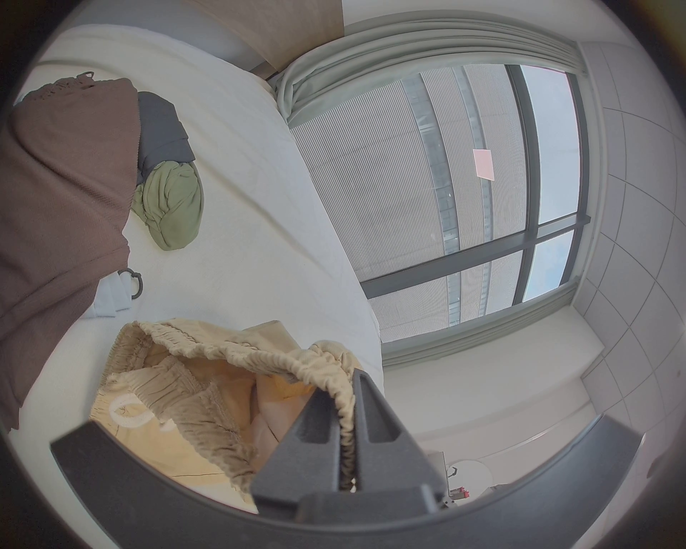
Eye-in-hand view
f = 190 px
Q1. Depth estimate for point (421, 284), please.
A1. 146.9 cm

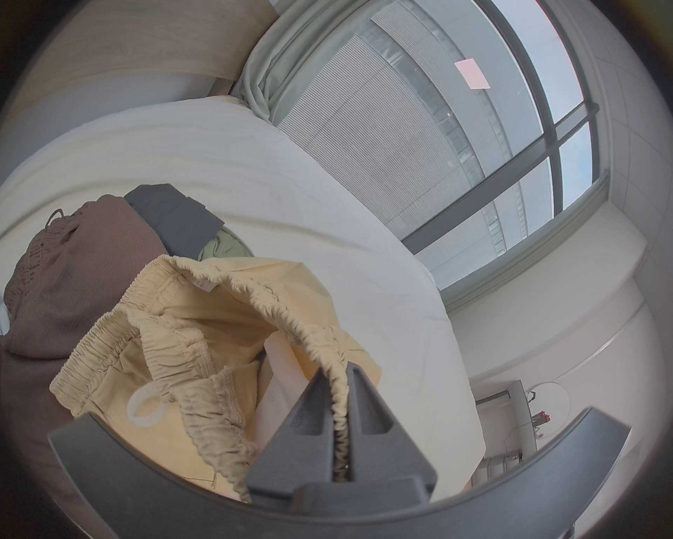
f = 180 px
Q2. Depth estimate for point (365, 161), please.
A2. 107.9 cm

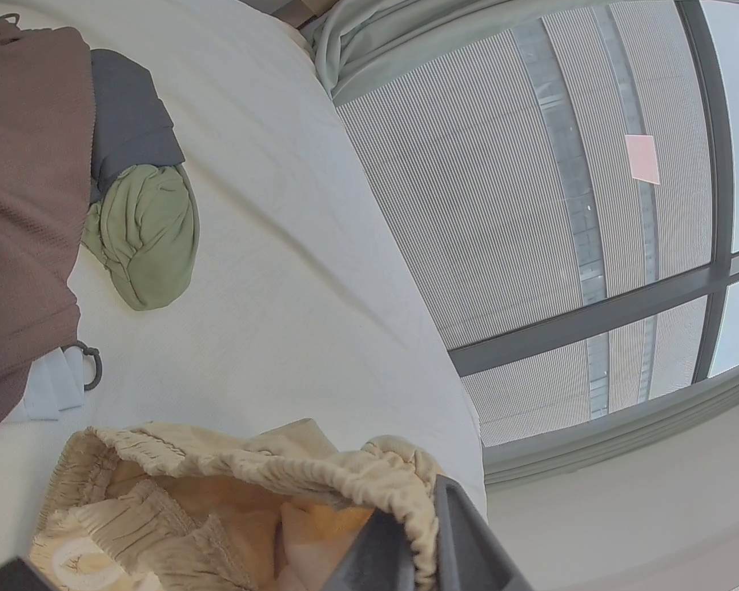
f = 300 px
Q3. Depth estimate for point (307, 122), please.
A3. 69.8 cm

